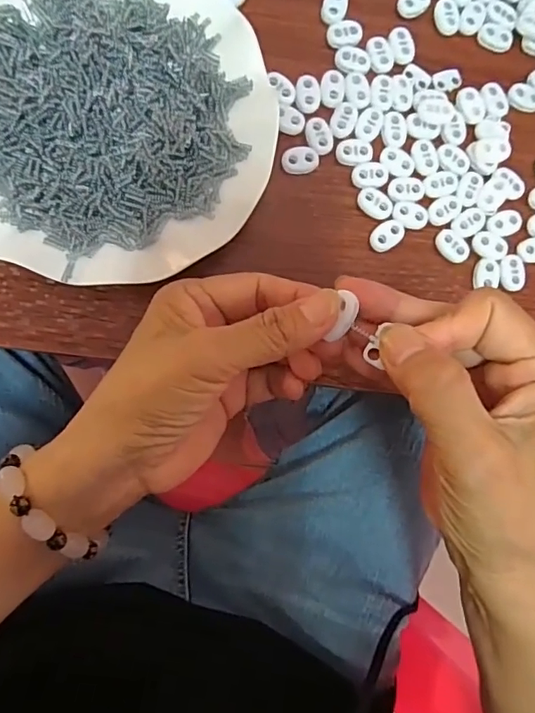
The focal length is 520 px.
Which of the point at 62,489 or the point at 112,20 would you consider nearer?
the point at 62,489

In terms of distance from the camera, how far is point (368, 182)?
0.322 meters

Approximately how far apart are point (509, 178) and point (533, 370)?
184 mm

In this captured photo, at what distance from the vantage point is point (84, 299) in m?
0.297

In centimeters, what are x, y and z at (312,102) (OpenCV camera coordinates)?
(2.7, -15.5, 32.1)

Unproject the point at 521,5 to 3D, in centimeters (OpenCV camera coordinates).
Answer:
(16.3, -22.7, 34.8)

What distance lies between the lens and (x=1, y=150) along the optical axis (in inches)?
10.81

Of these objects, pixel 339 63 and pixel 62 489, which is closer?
pixel 62 489

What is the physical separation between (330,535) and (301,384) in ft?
0.663

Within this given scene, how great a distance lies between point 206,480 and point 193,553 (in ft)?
1.172

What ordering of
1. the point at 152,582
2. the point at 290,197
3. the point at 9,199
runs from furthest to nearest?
the point at 152,582, the point at 290,197, the point at 9,199

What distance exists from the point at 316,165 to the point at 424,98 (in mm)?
83

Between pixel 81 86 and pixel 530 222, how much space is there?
11.04 inches

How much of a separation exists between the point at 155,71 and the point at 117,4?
44 mm

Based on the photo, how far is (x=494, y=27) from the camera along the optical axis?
34.5 centimetres

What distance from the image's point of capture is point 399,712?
43.1cm

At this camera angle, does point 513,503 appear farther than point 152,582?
No

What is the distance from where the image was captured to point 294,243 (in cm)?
31.5

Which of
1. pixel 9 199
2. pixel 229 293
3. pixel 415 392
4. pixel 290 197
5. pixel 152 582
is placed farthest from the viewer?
pixel 152 582

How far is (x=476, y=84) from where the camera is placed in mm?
341

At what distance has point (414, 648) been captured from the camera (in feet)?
1.409

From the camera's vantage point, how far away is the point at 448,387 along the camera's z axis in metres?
0.186

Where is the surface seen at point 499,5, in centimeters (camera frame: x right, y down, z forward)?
(14.9, -22.6, 34.7)
